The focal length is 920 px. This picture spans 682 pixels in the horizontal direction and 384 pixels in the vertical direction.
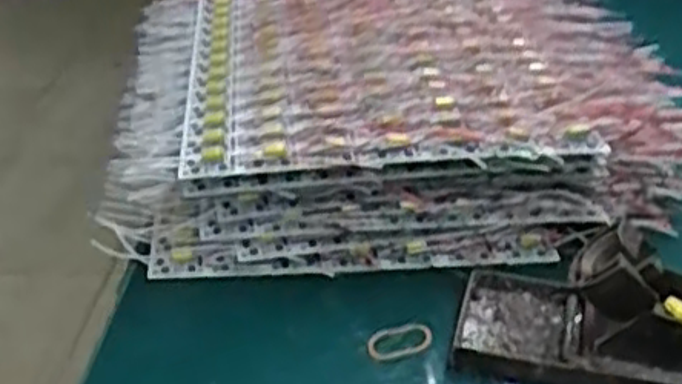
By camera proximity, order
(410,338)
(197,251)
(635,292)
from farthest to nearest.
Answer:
(197,251), (410,338), (635,292)

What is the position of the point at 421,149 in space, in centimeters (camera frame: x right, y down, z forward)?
(4.3, -2.3, 49.4)

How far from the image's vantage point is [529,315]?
492 mm

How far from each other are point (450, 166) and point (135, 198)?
0.604 feet

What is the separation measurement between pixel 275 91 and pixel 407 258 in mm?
126

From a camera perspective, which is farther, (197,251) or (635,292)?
(197,251)

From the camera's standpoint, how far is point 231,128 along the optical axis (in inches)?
20.86

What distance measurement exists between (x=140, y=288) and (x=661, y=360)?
0.922 ft

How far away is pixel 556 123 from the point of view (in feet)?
1.696

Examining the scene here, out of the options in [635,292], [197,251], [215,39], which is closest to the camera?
[635,292]

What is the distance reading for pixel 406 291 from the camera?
1.694ft

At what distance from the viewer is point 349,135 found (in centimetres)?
50.5

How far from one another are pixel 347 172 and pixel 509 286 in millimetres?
108

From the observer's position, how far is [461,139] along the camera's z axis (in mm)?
502

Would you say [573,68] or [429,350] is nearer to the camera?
[429,350]

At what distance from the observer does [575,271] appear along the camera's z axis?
17.79 inches

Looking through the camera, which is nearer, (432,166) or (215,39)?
(432,166)

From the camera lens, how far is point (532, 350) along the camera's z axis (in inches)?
18.53

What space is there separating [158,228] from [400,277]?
0.468ft

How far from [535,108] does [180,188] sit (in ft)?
0.683

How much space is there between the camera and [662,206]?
557 mm

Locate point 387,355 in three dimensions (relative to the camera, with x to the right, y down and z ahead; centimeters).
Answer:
(2.4, 8.3, 47.3)

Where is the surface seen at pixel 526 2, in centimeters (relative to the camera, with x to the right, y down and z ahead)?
(13.0, -13.3, 64.7)
